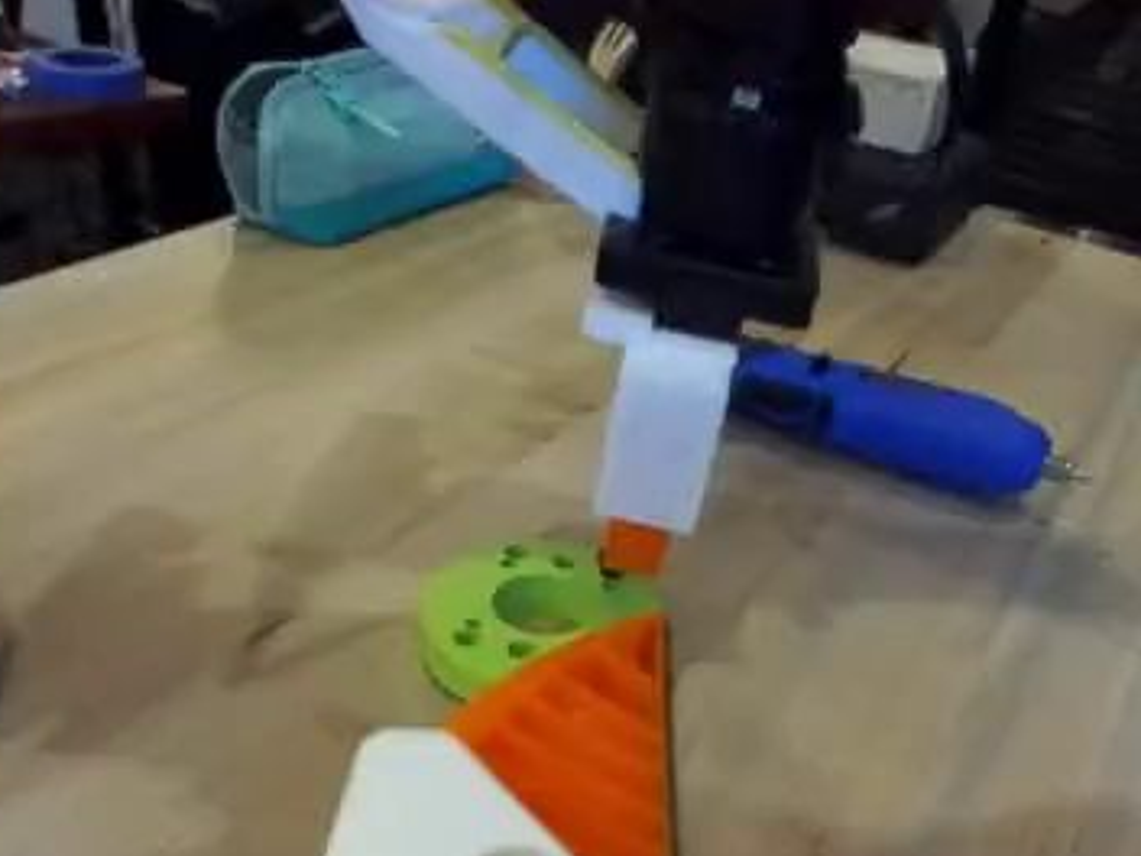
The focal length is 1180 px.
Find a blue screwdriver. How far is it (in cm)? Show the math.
Location: (918, 429)
Edge pixels: (893, 473), (924, 380)
Apparent size = sqrt((924 - 893)^2 + (473 - 380)^2) = 98 px
Actual size ≈ 4.6 cm
Distance = focal length * actual size / apparent size = 1180 * 4.6 / 98 = 55.4 cm
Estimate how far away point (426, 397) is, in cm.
58.7
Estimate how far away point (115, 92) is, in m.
1.37
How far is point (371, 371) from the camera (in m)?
0.60
